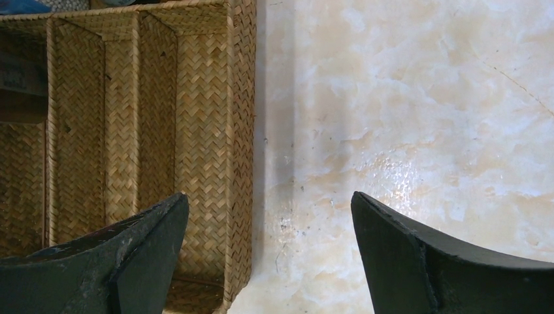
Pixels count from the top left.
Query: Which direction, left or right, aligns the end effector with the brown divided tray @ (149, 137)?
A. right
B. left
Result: B
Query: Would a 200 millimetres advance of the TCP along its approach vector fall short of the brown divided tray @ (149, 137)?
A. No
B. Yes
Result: A
